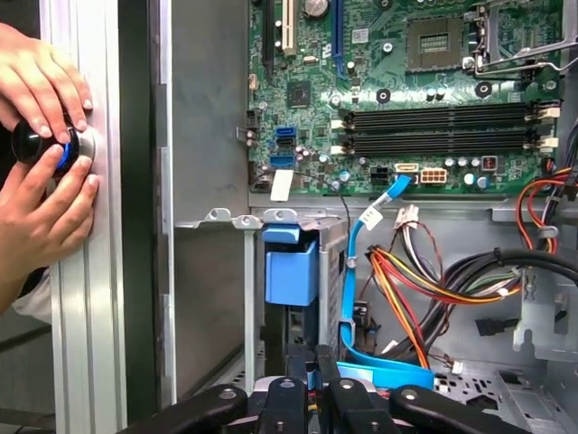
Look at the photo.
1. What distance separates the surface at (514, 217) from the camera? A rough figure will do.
28 cm
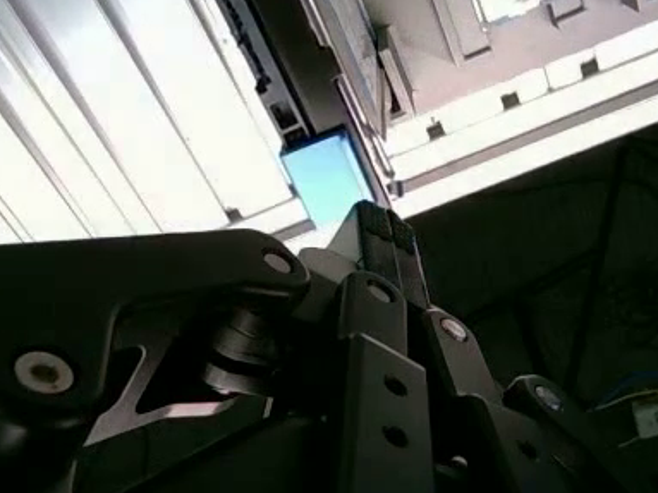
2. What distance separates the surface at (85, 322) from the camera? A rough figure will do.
8 cm
